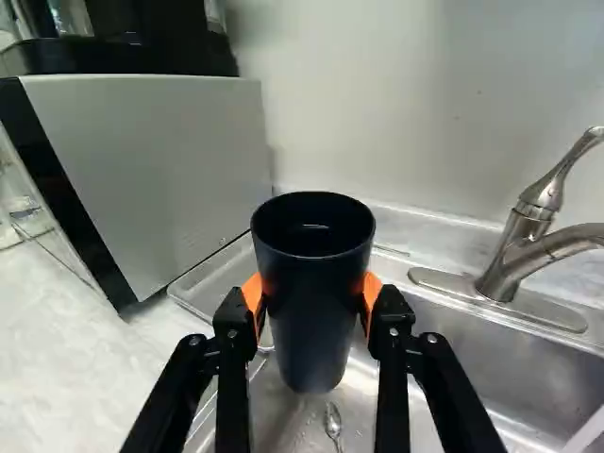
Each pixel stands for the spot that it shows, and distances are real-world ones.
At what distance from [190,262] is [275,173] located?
0.323 meters

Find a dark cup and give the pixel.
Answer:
[313,330]

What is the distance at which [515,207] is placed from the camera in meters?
0.308

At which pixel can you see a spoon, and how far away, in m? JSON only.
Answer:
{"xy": [333, 420], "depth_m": 0.395}

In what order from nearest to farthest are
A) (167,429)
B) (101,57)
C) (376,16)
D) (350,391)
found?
(167,429) → (101,57) → (376,16) → (350,391)

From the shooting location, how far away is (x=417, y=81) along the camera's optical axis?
379mm

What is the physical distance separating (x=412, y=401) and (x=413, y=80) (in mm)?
576

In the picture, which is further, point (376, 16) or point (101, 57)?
point (376, 16)

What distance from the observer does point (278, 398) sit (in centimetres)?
31.7

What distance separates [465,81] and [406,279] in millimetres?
340

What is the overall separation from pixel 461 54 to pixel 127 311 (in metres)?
0.664

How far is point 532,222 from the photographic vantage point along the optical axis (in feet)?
0.959

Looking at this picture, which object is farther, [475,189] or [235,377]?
[475,189]

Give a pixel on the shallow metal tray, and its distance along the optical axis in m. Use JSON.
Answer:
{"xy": [209, 288], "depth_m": 0.408}

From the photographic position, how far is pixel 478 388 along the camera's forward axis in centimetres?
39.8

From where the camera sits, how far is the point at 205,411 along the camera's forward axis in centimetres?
24.3

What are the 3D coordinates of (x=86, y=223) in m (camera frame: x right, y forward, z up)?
(-0.262, 0.259, 0.014)

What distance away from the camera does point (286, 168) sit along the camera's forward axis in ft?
1.921

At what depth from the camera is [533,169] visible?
14.19 inches

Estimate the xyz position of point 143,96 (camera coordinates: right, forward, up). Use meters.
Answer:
(-0.207, 0.276, 0.172)
